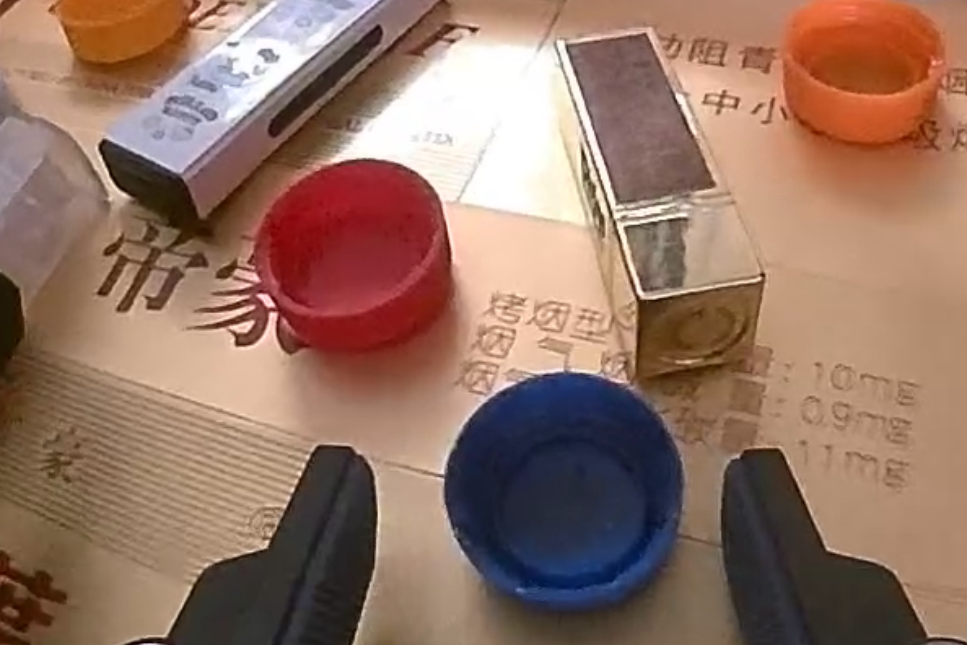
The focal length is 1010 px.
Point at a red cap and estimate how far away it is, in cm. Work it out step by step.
Pixel: (352, 240)
Edge pixels: (260, 271), (448, 240)
Apparent span = √((448 − 260)² + (271 − 240)²) = 191 px
True span ≈ 3.0 cm
Depth = focal length × true span ÷ apparent span = 1010 × 3.0 ÷ 191 = 15.9 cm
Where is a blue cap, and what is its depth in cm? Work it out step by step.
Pixel: (560, 491)
Edge pixels: (443, 490), (682, 490)
Apparent span = 682 − 443 = 239 px
True span ≈ 3.0 cm
Depth = focal length × true span ÷ apparent span = 1010 × 3.0 ÷ 239 = 12.7 cm
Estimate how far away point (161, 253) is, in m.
0.170
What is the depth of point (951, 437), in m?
0.136
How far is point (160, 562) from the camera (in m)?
0.134
